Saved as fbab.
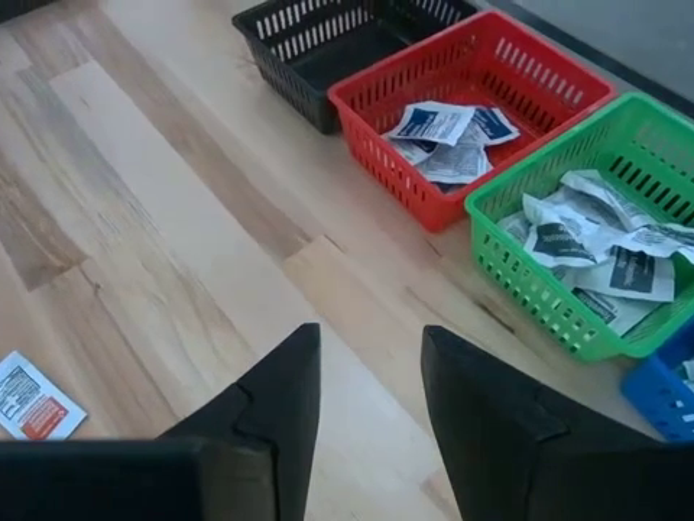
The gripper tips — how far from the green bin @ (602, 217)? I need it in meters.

about 0.246m

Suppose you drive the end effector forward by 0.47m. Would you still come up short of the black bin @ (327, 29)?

no

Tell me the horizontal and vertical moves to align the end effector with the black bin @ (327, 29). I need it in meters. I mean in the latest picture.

0.011m left and 0.100m up

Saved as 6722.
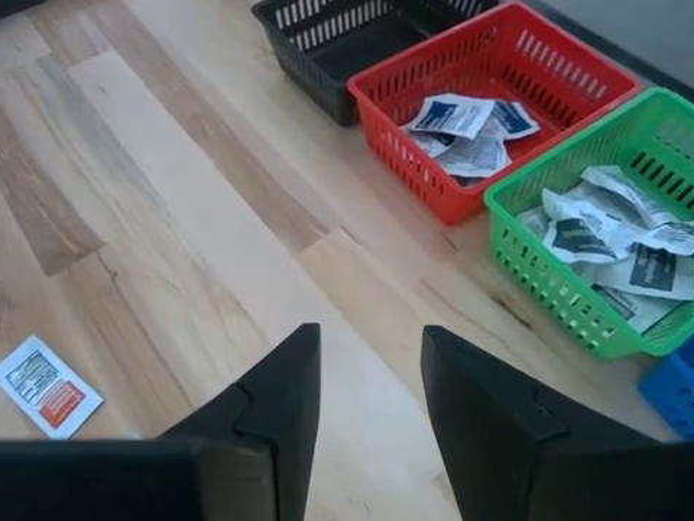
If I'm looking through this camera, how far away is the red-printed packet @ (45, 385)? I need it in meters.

about 0.259m

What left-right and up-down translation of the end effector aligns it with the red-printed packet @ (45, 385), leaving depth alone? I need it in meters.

0.167m left and 0.100m down

